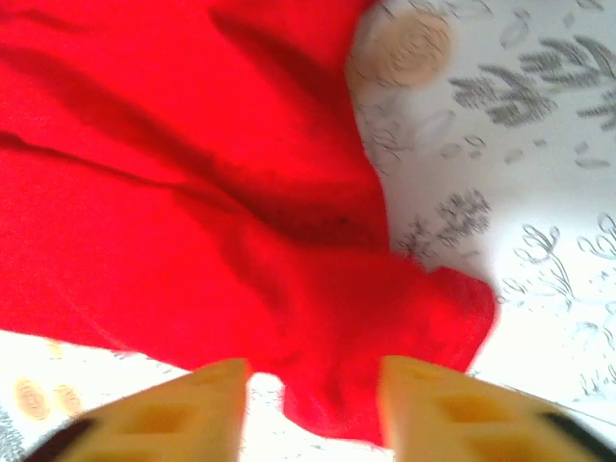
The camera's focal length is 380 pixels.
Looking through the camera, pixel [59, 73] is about 0.17 m away.
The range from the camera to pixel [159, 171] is 0.16 m.
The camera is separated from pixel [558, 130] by 0.13 m.
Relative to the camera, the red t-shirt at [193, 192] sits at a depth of 0.15 m.
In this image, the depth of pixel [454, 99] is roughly 0.14 m.
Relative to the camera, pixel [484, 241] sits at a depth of 0.14 m.
